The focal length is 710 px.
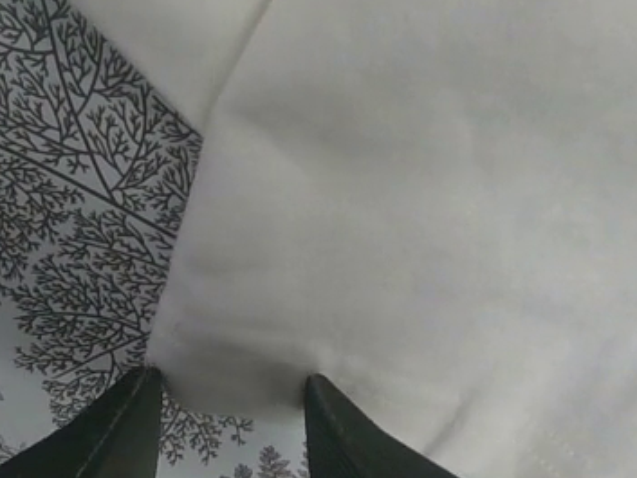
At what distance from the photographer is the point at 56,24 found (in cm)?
11.9

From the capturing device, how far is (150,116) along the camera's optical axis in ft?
0.417

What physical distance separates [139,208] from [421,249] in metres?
0.054

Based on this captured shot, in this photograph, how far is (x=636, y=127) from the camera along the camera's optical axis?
13.1 cm

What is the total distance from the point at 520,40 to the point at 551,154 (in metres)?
0.022

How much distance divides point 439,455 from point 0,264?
0.335 ft

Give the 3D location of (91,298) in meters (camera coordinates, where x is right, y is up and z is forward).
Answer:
(-0.047, -0.012, 0.141)

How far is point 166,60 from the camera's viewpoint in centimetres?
12.0

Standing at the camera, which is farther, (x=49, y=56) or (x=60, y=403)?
(x=60, y=403)

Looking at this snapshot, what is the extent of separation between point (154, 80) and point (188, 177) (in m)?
0.019

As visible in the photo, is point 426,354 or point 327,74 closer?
point 327,74

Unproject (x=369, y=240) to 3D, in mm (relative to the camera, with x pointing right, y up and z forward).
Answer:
(9, -1, 136)

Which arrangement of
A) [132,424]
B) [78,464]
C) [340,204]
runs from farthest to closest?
1. [340,204]
2. [132,424]
3. [78,464]

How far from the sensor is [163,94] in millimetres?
124

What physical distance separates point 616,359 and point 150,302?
0.317 ft

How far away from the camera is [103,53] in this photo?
12.2 centimetres

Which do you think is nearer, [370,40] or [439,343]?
[370,40]

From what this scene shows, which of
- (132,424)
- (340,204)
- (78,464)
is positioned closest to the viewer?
(78,464)

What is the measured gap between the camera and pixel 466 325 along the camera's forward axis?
0.145 meters

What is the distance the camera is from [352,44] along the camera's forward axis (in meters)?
0.119

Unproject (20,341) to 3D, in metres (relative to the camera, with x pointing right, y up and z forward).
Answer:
(-0.064, -0.022, 0.144)

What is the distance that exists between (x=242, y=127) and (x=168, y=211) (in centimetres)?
2.3

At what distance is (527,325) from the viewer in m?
0.146
